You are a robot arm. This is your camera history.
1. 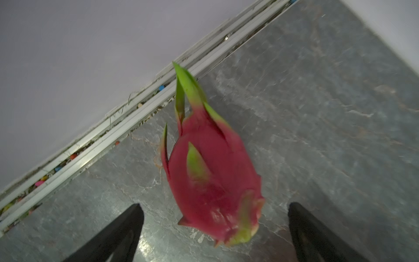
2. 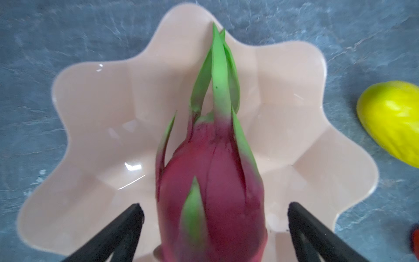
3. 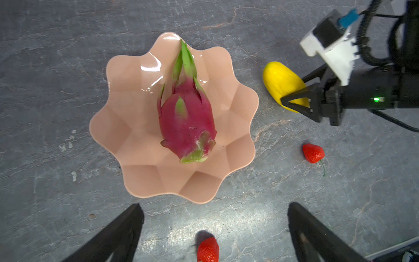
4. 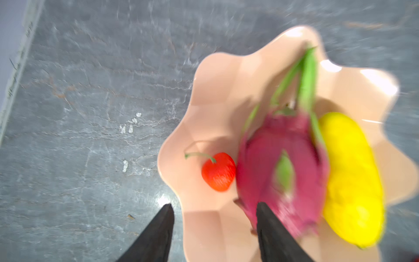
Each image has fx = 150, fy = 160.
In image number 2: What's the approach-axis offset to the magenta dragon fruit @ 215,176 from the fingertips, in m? Around 0.009m
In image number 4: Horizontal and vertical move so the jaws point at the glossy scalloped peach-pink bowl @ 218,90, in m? 0.010m right / 0.050m up
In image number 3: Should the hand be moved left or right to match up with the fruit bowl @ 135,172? Left
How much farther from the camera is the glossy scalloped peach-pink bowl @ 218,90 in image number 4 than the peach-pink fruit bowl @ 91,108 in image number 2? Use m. 0.047m
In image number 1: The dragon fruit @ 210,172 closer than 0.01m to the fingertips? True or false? False
